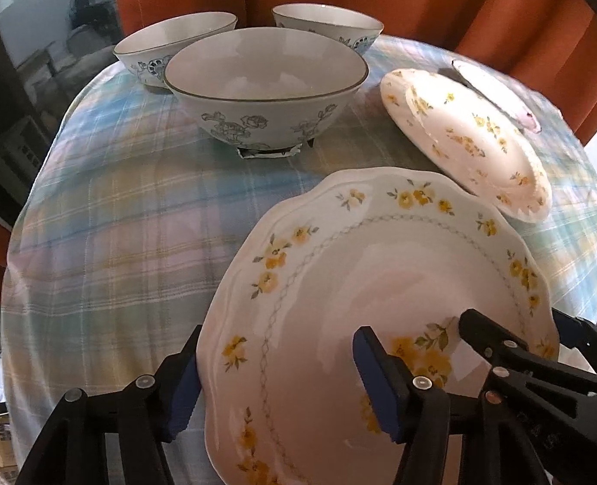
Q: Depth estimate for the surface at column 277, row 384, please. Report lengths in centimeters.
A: 10.2 centimeters
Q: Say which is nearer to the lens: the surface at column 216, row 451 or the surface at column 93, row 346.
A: the surface at column 216, row 451
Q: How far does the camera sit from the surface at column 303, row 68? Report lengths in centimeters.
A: 17.3 centimeters
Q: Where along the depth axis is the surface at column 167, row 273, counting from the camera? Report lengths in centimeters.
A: 13.9 centimeters
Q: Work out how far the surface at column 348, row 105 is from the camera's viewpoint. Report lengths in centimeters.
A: 23.0 centimeters
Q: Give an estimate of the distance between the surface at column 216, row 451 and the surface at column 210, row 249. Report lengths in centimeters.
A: 10.8 centimeters
